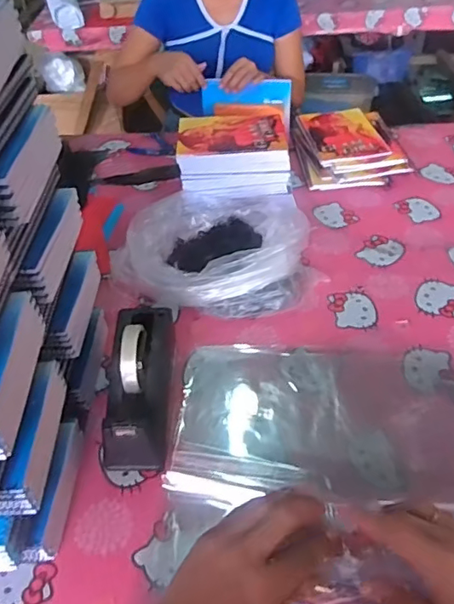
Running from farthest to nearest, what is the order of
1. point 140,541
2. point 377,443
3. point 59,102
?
point 59,102, point 377,443, point 140,541

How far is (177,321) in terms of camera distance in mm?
877

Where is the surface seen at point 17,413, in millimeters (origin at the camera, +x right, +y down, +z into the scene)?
(-193, 102, 507)

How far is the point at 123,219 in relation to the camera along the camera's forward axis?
110.6 cm

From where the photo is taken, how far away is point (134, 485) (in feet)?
2.291

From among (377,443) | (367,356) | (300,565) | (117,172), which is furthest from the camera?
(117,172)

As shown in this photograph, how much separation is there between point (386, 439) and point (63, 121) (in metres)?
2.396

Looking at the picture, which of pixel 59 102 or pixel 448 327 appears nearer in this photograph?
pixel 448 327

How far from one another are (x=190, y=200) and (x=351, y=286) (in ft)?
1.094

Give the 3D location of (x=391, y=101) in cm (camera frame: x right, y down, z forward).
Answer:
(77.3, -94.5, 248.3)

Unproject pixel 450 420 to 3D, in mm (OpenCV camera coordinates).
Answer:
(296, 156, 741)

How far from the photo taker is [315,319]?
87.9 centimetres

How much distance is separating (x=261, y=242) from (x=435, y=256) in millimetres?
327

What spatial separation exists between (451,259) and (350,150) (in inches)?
12.31

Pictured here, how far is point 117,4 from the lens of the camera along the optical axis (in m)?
2.081

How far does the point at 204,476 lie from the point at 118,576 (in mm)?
143

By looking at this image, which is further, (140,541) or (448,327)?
(448,327)

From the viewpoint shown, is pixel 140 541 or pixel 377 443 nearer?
pixel 140 541

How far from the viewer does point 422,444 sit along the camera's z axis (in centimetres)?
71.8

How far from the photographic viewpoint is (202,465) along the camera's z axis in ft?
2.322

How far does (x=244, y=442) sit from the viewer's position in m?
0.735

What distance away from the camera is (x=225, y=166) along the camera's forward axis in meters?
0.986

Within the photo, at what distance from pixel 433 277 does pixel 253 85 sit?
581 millimetres
